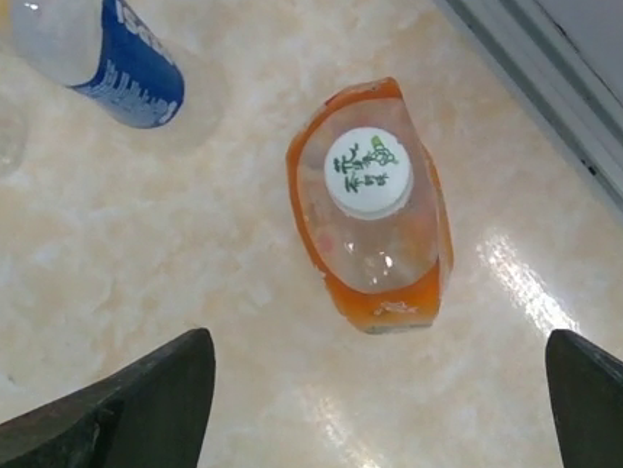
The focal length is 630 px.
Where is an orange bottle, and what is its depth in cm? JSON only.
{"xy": [362, 176], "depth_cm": 20.9}
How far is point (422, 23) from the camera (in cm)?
41.7
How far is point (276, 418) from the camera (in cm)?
40.4
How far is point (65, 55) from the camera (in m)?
0.264
